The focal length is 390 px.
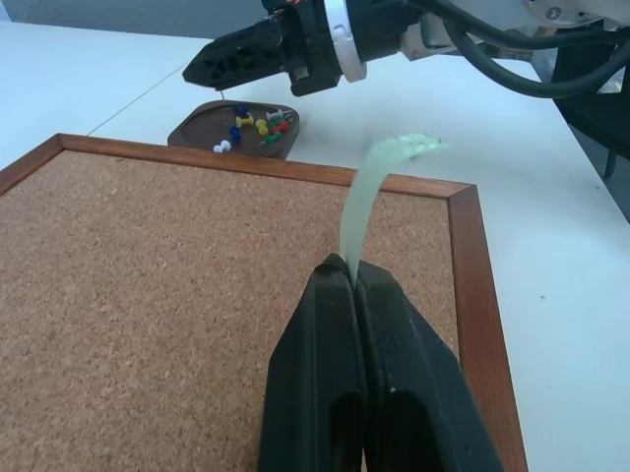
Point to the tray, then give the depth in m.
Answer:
(197, 135), 0.287 m

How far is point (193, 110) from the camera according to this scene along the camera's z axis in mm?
342

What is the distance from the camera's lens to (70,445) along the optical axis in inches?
4.86

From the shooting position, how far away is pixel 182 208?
0.22 metres

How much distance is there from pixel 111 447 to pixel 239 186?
0.495ft

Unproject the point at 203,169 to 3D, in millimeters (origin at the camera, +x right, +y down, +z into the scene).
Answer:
(-71, -46, 248)

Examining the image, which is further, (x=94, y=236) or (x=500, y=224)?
(x=500, y=224)

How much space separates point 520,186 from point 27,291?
11.53 inches

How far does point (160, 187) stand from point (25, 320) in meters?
0.10

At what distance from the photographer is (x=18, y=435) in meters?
0.13

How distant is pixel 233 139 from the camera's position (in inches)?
11.06

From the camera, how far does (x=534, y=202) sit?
25.5 cm

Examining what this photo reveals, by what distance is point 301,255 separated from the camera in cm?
19.0

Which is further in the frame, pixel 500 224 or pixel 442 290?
pixel 500 224

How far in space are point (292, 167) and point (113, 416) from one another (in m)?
0.17

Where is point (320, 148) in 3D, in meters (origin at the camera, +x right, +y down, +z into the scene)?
(0.004, -0.071, 0.297)

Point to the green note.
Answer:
[366,192]

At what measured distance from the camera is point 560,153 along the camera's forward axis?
30.6cm
